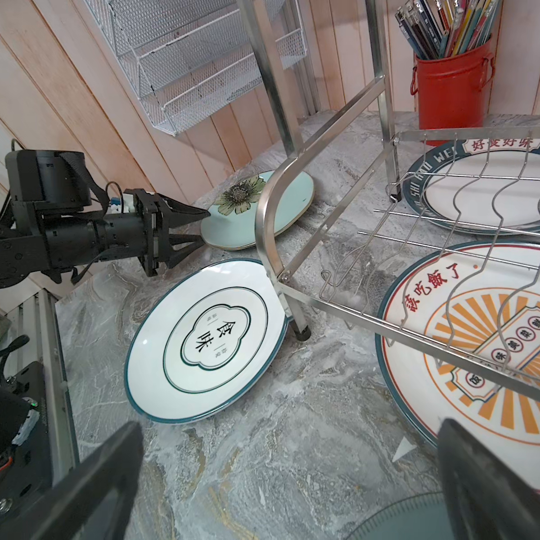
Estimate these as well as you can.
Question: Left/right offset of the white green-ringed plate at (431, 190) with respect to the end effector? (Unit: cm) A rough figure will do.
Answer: 19 cm right.

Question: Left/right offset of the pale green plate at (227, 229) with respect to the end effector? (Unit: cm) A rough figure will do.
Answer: 10 cm left.

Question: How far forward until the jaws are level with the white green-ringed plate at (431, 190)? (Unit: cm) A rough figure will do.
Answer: 33 cm.

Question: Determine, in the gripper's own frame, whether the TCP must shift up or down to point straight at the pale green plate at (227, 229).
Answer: Down.

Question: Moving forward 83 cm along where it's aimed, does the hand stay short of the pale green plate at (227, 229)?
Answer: Nope.

